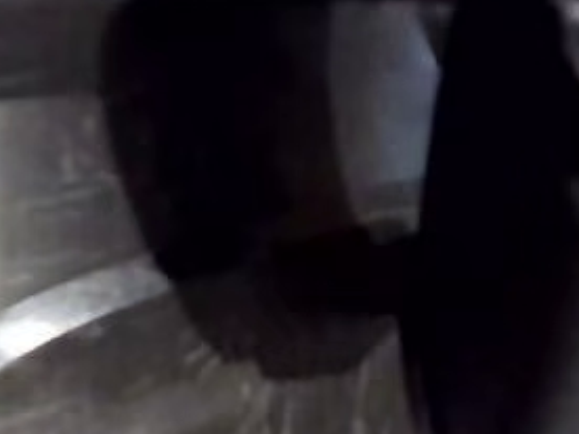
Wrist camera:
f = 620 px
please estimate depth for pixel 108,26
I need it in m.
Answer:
0.061 m.
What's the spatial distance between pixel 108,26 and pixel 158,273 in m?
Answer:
0.028 m.
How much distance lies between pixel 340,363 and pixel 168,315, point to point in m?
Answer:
0.024 m.
